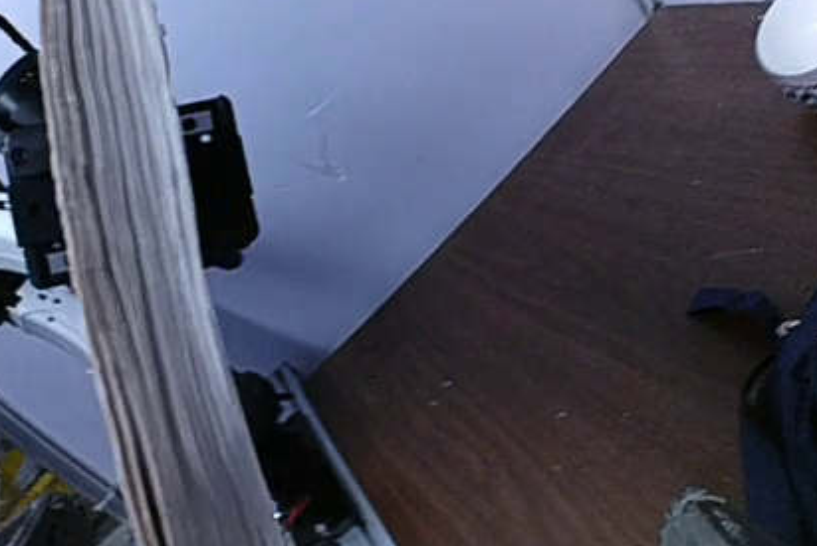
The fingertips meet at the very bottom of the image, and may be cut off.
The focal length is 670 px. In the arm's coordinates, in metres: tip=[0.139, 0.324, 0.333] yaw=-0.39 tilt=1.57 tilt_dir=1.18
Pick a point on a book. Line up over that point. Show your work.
Book: pixel (143, 320)
Going straight down, the gripper lands: below the picture
Gap right in the picture ≈ -0.021 m
Gap up in the picture ≈ 0.032 m
Picture right, in the arm's axes = (cos(yaw), sin(yaw)) = (cos(-0.39), sin(-0.39)) = (0.925, -0.380)
Picture up, in the arm's axes = (-sin(yaw), cos(yaw)) = (0.380, 0.925)
Move = gap right × picture right + gap up × picture up = -0.021 × (0.925, -0.380) + 0.032 × (0.380, 0.925) = (-0.007, 0.038) m
New position = tip + move = (0.139, 0.324) + (-0.007, 0.038) = (0.132, 0.362) m
Length of the move = √((-0.007)² + 0.038²) = 0.039 m
Lined up before the move (within 0.02 m)? 0.039 ≥ 0.02, so no
